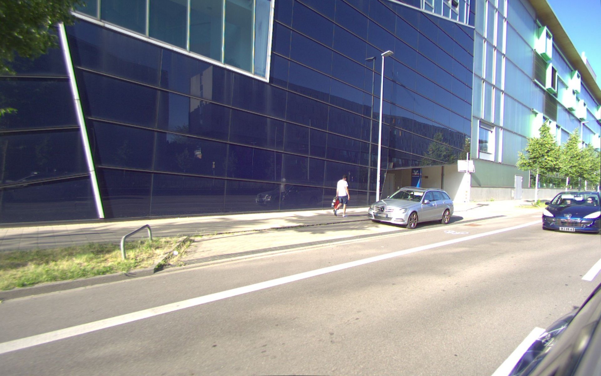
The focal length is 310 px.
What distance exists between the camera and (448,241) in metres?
8.62

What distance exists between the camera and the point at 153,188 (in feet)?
34.2

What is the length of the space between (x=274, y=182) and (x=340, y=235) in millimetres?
5209

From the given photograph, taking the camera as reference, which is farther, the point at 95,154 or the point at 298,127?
the point at 298,127

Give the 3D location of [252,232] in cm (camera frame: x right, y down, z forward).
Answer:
(-129, 134, 906)

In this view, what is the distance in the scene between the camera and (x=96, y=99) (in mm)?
9307

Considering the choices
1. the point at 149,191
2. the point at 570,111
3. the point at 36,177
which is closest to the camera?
the point at 36,177

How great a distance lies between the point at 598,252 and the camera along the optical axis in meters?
7.38

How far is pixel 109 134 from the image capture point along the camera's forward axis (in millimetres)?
9538

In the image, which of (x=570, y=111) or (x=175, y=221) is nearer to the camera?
(x=175, y=221)

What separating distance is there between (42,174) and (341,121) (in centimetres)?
1249

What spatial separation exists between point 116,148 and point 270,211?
6.30 m

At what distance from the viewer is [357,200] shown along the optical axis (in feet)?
56.3

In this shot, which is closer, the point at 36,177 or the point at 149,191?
the point at 36,177

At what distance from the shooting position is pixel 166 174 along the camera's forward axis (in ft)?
35.0

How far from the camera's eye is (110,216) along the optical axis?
31.5 ft

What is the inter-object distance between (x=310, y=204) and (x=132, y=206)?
7849 millimetres

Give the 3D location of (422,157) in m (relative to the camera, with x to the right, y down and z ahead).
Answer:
(8.75, -1.81, 21.58)

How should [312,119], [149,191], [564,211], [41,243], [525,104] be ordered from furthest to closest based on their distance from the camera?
[525,104] → [312,119] → [564,211] → [149,191] → [41,243]

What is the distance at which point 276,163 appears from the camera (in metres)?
13.6

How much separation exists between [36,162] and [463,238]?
39.9ft

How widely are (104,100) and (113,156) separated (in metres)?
1.65

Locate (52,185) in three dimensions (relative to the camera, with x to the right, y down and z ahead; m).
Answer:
(-6.85, 0.02, 8.72)
